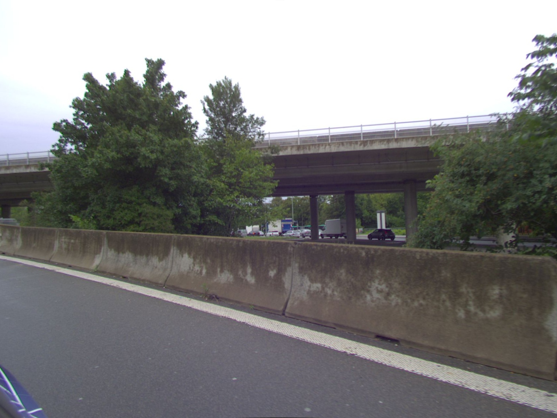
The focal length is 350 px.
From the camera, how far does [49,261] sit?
34.4ft

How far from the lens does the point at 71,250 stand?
9.89 metres

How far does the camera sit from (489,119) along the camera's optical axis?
651 cm

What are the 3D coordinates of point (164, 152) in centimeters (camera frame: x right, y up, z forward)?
(-398, 192, 1219)

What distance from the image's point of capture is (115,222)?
1189 cm

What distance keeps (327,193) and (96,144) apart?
33.6 meters

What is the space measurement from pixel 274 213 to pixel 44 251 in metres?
9.34

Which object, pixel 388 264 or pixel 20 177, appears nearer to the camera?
pixel 388 264

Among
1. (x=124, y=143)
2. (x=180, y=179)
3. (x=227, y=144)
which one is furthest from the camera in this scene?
(x=227, y=144)

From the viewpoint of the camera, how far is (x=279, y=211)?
20.2 metres

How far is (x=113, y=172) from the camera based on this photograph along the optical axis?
41.1 ft

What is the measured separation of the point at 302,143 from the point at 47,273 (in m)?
21.0

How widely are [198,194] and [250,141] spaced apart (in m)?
5.55

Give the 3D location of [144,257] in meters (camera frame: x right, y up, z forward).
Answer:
(-2.86, -1.00, 7.45)

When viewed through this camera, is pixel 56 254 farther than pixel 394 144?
No

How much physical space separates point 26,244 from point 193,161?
621 centimetres

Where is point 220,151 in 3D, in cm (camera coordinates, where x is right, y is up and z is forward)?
(-288, 281, 1753)

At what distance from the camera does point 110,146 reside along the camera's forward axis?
1188 cm

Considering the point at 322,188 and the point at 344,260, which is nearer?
the point at 344,260

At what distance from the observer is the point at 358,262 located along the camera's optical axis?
73.1ft

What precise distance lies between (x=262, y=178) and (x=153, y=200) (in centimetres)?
628

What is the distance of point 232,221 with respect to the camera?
16.2m

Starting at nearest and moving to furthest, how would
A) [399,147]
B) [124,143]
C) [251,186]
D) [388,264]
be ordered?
[124,143] → [251,186] → [388,264] → [399,147]
